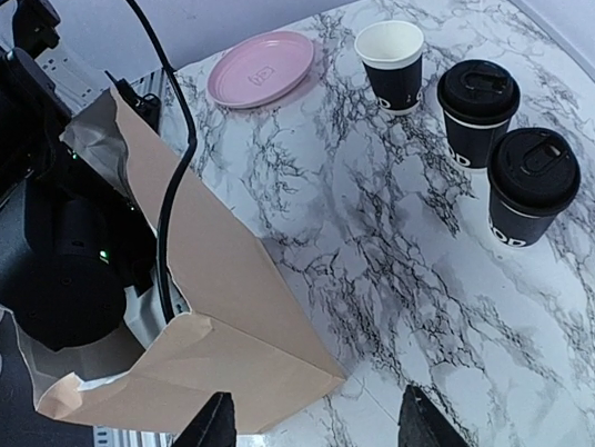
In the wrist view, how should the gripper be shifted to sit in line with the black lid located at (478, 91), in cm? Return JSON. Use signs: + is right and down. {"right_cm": 16.6, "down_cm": -4.9}
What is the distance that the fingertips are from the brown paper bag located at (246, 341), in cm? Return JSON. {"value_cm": 11.5}
